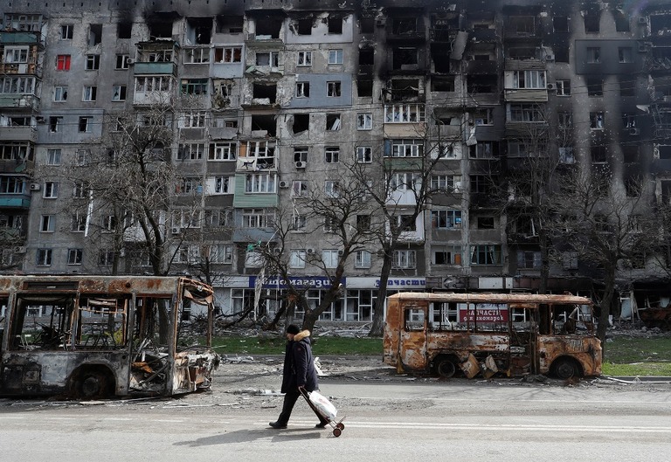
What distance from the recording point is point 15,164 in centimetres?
4641

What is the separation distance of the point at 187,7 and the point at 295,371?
46.8 meters

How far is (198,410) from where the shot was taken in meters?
11.6

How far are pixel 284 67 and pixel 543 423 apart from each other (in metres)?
41.8

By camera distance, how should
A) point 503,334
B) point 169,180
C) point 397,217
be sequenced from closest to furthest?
1. point 503,334
2. point 169,180
3. point 397,217

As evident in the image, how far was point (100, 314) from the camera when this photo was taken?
559 inches

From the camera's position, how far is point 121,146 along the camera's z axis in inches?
981

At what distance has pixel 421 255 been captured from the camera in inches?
1722

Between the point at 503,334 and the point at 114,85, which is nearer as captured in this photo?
the point at 503,334

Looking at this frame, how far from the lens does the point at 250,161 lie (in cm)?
4541

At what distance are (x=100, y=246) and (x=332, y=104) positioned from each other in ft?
69.5

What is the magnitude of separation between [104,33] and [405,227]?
33.5 m

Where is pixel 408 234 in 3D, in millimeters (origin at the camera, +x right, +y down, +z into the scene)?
(5438, 261, 43094)

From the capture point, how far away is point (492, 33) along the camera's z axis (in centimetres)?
4688

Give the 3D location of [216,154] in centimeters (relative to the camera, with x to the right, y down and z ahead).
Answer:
(-952, -613, 4612)

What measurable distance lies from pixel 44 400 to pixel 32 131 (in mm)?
40396

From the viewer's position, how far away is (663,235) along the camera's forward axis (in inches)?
1384

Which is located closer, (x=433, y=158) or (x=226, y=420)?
(x=226, y=420)

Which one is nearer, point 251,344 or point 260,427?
point 260,427

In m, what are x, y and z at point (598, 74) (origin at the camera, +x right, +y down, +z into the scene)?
(20.93, -12.43, 45.94)

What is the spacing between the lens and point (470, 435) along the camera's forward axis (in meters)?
8.81

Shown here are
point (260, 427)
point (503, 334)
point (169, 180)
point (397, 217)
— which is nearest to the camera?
point (260, 427)

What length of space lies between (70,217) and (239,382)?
3413cm
